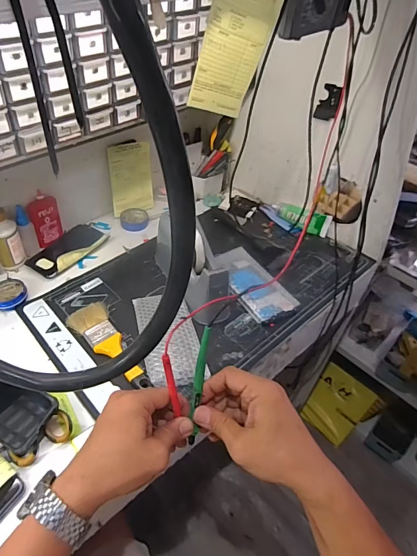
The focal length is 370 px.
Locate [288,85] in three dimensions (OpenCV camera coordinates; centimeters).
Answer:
(14.2, -36.6, 73.4)

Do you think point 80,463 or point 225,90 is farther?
point 225,90

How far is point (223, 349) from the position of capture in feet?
1.929

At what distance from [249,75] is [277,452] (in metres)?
0.423

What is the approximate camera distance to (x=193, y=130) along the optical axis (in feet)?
2.912

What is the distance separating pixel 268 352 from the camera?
602mm

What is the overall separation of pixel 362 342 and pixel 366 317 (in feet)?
0.327

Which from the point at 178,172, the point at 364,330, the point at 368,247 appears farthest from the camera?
the point at 364,330

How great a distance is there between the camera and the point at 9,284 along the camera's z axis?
2.019 feet

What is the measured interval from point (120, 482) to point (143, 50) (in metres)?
0.332

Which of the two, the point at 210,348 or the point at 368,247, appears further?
the point at 368,247

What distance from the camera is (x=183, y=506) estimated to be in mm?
1104

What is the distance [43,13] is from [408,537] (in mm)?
1460

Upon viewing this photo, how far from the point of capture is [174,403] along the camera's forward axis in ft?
1.279

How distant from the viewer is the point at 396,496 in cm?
123.4

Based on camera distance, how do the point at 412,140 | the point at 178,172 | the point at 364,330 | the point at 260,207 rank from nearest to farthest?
the point at 178,172 < the point at 412,140 < the point at 260,207 < the point at 364,330

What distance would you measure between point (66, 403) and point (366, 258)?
0.604m

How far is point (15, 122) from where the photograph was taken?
0.473 m

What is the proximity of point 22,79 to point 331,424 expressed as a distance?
1288 millimetres

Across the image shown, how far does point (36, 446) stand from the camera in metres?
0.437

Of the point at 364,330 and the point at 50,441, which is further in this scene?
the point at 364,330

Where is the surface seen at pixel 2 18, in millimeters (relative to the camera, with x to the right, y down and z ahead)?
(-159, -200, 262)

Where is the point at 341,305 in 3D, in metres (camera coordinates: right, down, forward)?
(0.234, 0.050, 0.727)
